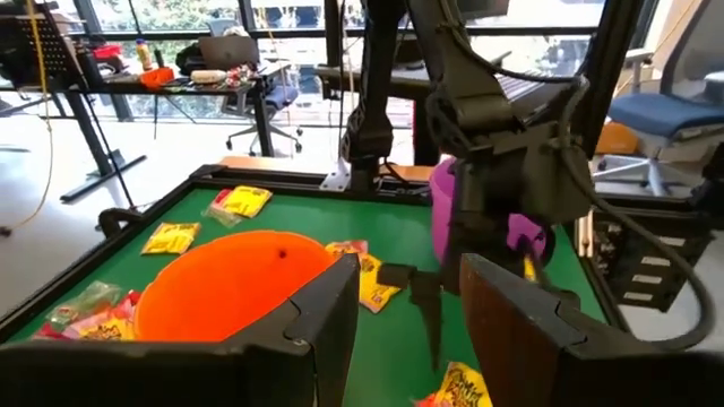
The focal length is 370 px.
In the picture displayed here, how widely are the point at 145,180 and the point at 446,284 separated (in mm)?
2911

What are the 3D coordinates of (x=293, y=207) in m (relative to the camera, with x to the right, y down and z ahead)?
(-0.135, 0.001, 0.693)

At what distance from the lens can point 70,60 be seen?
1887mm

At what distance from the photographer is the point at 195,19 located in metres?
3.153

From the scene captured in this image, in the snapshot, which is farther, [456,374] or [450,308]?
[450,308]

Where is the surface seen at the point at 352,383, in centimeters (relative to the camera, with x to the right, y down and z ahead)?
(-1.3, 18.6, 38.3)

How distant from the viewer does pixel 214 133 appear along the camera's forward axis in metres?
3.470

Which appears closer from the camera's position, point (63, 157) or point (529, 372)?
point (529, 372)

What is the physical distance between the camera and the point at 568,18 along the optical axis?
2957 mm

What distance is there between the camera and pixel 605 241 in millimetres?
656

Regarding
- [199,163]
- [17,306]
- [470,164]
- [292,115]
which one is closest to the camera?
[470,164]

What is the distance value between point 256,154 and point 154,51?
0.961 meters

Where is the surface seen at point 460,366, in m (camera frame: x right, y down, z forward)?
(0.103, 0.172, 0.392)

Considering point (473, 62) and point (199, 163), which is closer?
point (473, 62)

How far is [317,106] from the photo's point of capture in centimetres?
344.8

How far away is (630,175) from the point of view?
2.386 m

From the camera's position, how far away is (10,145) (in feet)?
10.721

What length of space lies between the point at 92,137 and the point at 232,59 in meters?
1.351

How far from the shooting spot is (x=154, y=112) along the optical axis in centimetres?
356.6

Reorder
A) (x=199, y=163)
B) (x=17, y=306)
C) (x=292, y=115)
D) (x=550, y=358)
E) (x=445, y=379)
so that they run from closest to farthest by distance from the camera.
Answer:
(x=550, y=358), (x=445, y=379), (x=17, y=306), (x=199, y=163), (x=292, y=115)

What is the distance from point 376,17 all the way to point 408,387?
0.462 m

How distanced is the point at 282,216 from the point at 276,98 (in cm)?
210.9

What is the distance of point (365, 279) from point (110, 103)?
421.8 centimetres
